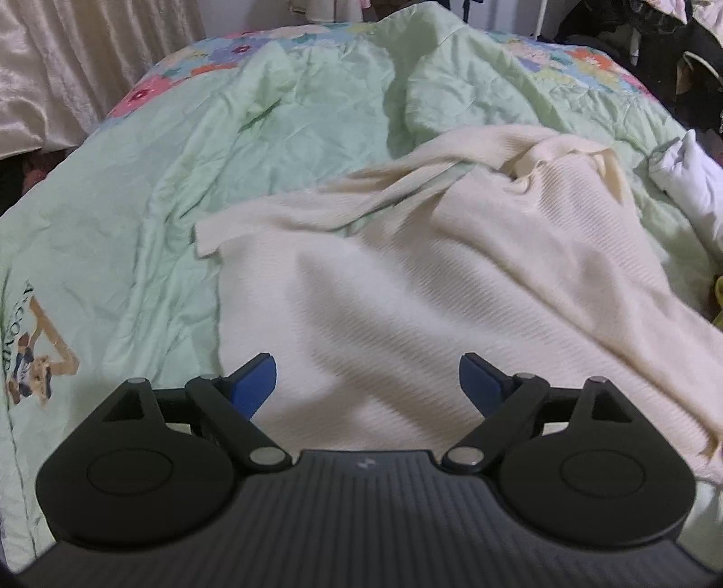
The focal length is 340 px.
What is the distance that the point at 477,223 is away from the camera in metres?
0.26

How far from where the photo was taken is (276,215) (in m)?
0.33

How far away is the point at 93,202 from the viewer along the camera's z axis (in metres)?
0.34

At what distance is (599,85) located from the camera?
56.6 cm

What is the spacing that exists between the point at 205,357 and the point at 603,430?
10.60 inches

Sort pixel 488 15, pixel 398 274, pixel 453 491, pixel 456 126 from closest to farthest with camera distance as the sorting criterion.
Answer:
pixel 453 491
pixel 398 274
pixel 456 126
pixel 488 15

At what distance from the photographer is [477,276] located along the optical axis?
235mm

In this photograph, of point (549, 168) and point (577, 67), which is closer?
point (549, 168)

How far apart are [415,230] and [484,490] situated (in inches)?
9.95

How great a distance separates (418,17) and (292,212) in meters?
0.38

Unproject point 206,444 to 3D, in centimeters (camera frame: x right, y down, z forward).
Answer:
(-3.3, 3.3, 6.0)

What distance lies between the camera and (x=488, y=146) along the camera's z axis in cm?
31.4

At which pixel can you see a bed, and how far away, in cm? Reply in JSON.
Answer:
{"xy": [113, 216], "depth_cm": 32.7}

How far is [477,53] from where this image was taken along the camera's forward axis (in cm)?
38.9

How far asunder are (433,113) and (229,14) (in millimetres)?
1484

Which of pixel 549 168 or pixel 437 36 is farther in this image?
pixel 437 36

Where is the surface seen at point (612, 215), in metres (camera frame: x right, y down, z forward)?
(0.241, -0.070, 0.257)

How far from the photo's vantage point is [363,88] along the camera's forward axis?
43.7 centimetres
